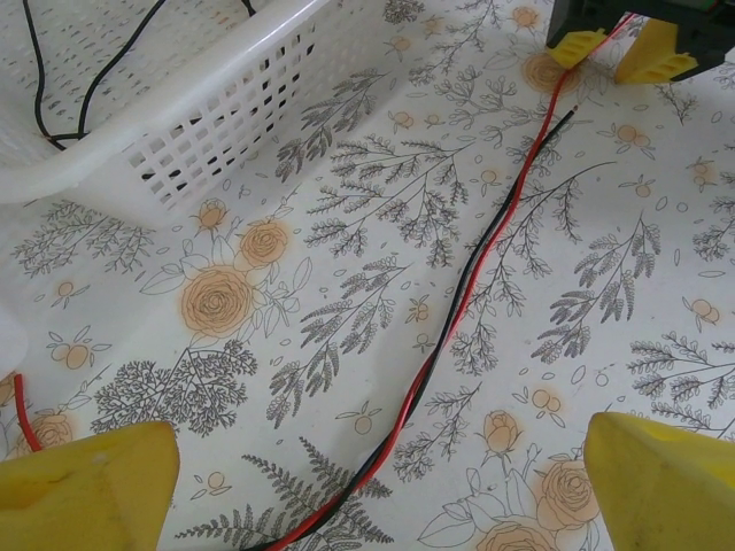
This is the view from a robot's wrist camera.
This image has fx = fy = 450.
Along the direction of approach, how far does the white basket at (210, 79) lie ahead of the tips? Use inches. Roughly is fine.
4
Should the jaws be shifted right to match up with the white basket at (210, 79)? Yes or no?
No
